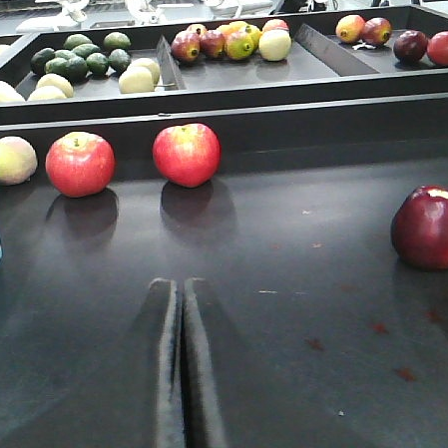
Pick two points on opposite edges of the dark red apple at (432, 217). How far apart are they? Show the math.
Physical size ~ 8.6 cm
Endpoints: (432, 186), (432, 269)
Size in the image = 269 - 186 = 83 px
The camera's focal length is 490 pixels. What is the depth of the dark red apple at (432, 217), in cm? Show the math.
Depth = focal length * physical size / size in the image = 490 * 8.6 / 83 = 50.8 cm
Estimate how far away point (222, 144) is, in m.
0.833
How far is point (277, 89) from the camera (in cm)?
90.3
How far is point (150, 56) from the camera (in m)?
1.496
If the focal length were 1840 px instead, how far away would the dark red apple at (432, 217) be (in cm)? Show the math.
Depth = focal length * physical size / size in the image = 1840 * 8.6 / 83 = 190.7 cm
